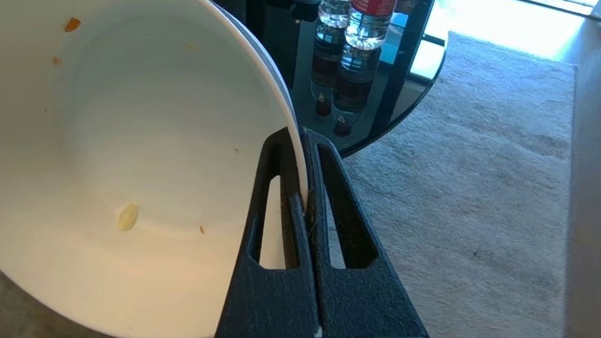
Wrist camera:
Q: Does the spot at <511, 168> appear deeper in the image than the spot at <525, 307>?
A: yes
Q: What's the depth of the spot at <600, 138> in this frame?
A: 125.1 cm
Q: how far is the spot at <525, 307> from the spot at <473, 49> in real life
A: 95.6 cm
Q: Guess how far the spot at <565, 294> is from the lens.
A: 90.9 cm
Q: How far away from the viewer does the spot at <407, 263> sit?
A: 90.4 cm
Q: Give the 3D distance separating the spot at <600, 138> and the spot at <565, 294>.
A: 58.2 cm
Q: Depth of the spot at <473, 49> minus depth of the spot at <448, 308>?
A: 64.5 cm
Q: Calculate the distance from the spot at <407, 263> to the spot at <448, 308>.
A: 11.4 cm
